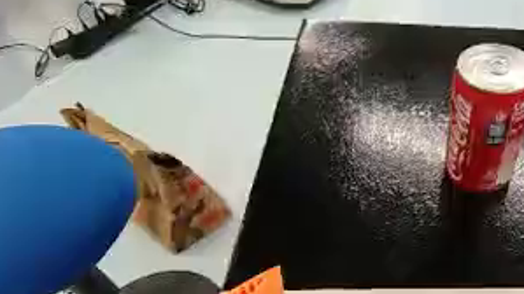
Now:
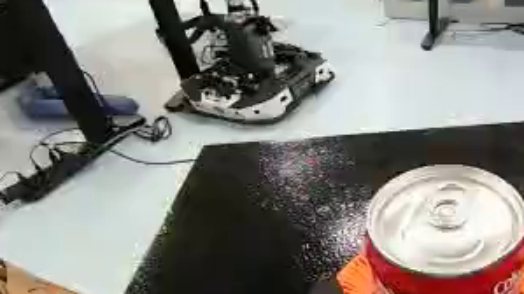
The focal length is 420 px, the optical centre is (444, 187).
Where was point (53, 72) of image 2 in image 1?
out of view
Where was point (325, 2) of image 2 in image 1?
out of view
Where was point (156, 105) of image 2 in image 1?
out of view
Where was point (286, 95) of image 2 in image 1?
out of view
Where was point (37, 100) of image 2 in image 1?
out of view
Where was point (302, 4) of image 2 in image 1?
out of view
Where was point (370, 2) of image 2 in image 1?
out of view
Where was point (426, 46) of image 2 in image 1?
out of view
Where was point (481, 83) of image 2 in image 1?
out of view
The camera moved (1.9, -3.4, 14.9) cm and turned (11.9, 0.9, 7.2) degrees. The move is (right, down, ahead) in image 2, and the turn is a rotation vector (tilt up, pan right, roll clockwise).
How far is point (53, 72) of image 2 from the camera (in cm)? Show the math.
Same point in image 1: out of view, so can't triangulate
Estimated depth: about 148.2 cm
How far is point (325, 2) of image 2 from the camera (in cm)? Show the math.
Same point in image 1: out of view, so can't triangulate
Estimated depth: about 343.3 cm
